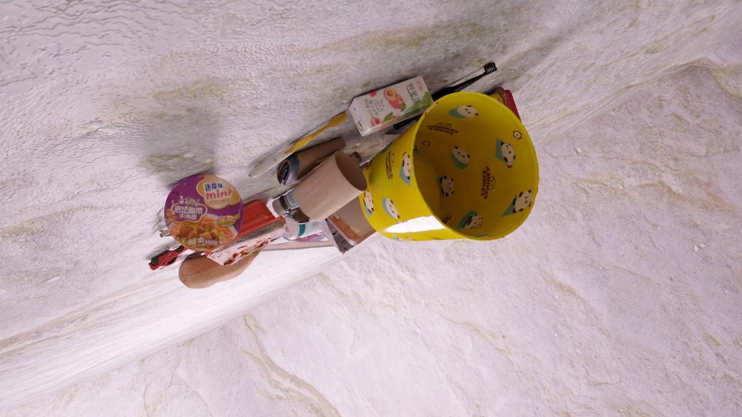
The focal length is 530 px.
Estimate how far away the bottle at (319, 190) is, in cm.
109.4
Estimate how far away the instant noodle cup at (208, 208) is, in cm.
80.6
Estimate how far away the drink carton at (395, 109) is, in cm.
82.0
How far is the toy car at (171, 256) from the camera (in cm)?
109.3
